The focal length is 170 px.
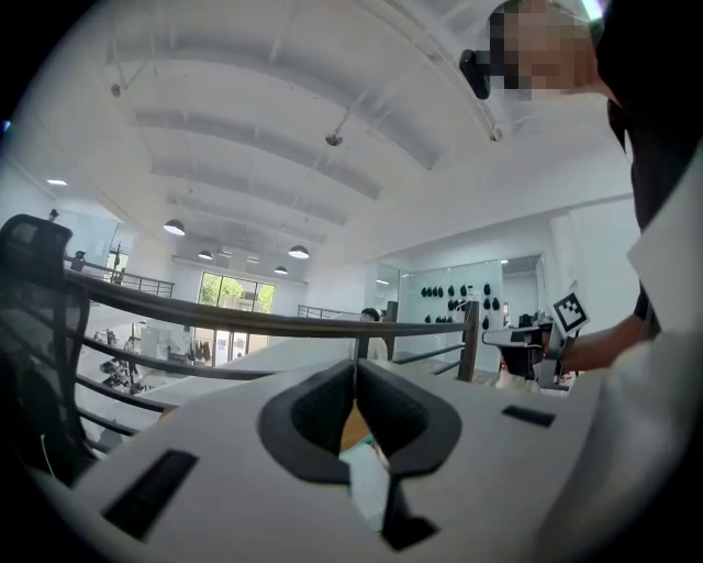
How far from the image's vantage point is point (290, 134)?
7.430ft

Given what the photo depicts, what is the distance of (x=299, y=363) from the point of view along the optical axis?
6.069 feet

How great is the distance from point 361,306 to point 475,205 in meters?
3.017

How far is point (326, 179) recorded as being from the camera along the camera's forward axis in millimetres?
3297

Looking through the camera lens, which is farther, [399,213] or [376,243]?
[376,243]

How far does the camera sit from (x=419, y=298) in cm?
451.8

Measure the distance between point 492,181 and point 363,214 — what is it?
3.032 meters

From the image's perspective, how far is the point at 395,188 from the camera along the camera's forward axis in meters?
3.207

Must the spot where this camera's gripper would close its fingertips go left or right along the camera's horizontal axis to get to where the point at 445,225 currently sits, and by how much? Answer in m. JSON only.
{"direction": "right", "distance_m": 1.325}

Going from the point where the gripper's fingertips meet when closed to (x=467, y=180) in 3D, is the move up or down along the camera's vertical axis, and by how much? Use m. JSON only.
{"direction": "up", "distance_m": 1.459}

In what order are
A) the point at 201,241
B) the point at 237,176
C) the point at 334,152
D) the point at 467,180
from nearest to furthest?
the point at 467,180 → the point at 334,152 → the point at 237,176 → the point at 201,241

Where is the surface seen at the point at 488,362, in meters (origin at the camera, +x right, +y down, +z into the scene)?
(2.867, 1.776, 2.696)

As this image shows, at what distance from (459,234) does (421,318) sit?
9.584 feet

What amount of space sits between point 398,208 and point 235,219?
15.169ft

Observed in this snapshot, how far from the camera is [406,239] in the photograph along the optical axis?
108.08 inches

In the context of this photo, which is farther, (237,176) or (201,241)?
(201,241)

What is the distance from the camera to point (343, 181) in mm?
3231

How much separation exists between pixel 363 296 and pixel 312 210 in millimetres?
2747

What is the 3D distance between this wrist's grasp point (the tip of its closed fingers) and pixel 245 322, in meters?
0.555

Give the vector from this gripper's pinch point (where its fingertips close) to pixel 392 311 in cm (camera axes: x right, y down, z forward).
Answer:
(69.0, 52.8, 271.2)

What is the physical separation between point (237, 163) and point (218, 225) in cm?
299.4

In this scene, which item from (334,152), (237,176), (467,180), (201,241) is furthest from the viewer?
(201,241)

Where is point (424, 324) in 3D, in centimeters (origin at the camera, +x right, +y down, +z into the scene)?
(49.7, 32.1, 107.1)

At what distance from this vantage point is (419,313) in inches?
173.57

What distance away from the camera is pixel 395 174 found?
9.798 feet

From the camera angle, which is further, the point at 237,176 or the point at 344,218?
the point at 344,218

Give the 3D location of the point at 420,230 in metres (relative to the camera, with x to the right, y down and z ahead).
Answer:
(1.099, -0.791, 2.534)
